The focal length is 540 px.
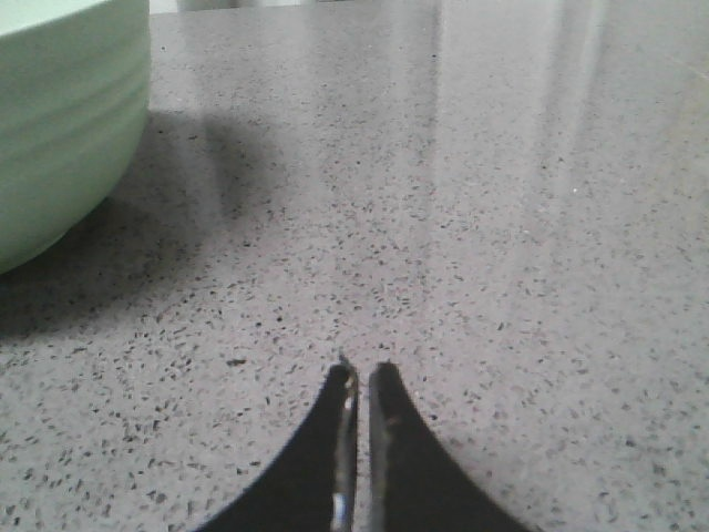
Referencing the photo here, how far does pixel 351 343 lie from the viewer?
18.1cm

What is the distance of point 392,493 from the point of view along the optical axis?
71 millimetres

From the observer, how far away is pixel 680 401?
15.8cm

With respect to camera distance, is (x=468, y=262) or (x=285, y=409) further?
(x=468, y=262)

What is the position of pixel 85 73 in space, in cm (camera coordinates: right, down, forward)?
(-8.5, -5.6, 17.1)

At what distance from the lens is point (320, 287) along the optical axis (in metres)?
0.204

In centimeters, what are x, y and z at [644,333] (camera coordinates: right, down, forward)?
(9.4, 2.6, 18.0)

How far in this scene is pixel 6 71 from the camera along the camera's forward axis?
0.147m

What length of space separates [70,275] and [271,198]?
9.1 centimetres

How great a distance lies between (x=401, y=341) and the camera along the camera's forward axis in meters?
0.181

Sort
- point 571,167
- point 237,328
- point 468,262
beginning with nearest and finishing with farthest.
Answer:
point 237,328, point 468,262, point 571,167

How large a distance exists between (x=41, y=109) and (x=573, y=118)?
10.65 inches

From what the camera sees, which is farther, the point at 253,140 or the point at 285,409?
the point at 253,140

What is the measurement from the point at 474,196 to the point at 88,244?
17.2 centimetres

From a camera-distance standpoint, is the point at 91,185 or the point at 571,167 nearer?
the point at 91,185

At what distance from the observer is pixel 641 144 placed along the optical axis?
0.941 ft

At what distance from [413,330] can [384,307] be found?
0.051 feet

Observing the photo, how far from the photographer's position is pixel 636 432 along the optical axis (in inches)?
5.93

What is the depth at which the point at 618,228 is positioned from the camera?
22.8 centimetres

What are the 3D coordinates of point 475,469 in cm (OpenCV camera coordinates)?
(3.1, 5.6, 14.3)

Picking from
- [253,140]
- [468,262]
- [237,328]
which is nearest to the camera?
[237,328]

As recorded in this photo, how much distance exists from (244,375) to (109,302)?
67 mm
